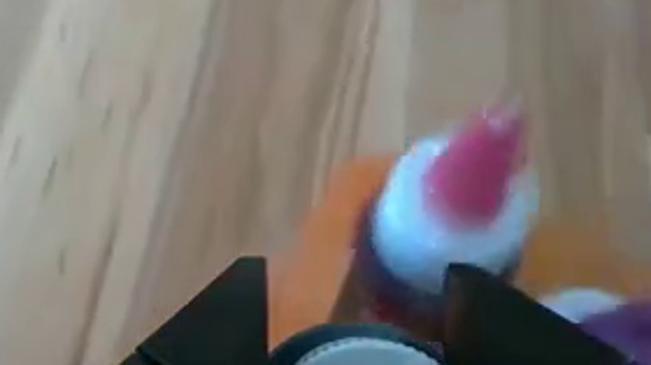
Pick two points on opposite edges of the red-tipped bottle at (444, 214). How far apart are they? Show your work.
Physical span ≈ 2.7 cm
Opposite edges: (388, 181), (516, 257)
Span in pixels = √((516 - 388)² + (257 - 181)²) = 149 px
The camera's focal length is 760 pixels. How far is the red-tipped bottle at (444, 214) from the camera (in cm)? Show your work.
Distance = focal length · physical span / span in pixels = 760 · 2.7 / 149 = 13.8 cm
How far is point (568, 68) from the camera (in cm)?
29.4
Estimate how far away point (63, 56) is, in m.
0.28
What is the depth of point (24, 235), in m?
0.24
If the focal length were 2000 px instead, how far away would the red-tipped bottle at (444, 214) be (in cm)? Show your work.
Distance = focal length · physical span / span in pixels = 2000 · 2.7 / 149 = 36.2 cm
